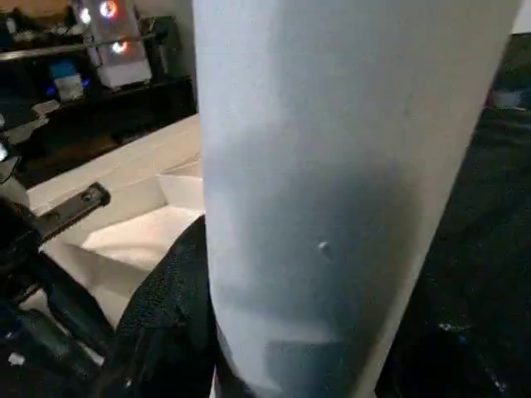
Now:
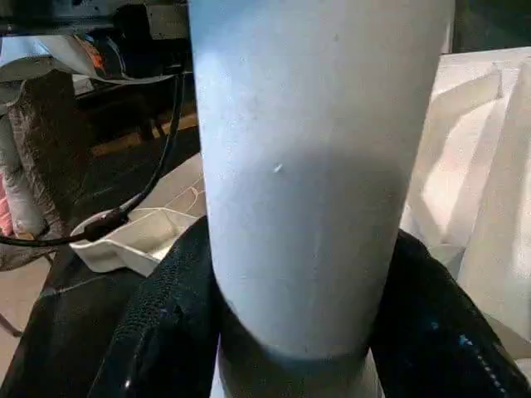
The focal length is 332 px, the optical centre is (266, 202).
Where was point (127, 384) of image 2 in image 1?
on the gripper
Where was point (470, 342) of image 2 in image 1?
on the gripper
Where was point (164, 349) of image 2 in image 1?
on the gripper
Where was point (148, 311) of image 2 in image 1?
on the gripper
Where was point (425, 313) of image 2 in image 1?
on the gripper
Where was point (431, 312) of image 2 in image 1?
on the gripper
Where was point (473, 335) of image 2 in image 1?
on the gripper
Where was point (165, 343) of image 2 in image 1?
on the gripper
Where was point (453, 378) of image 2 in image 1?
on the gripper
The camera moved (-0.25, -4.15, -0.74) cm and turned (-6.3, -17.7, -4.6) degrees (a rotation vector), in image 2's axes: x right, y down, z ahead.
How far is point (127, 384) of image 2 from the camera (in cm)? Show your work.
Match in image 1: it moves with the camera, so can't triangulate
Depth by eye ≈ 5.4 cm
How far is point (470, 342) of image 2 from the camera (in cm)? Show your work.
Match in image 1: it moves with the camera, so can't triangulate
Depth by eye ≈ 6.0 cm
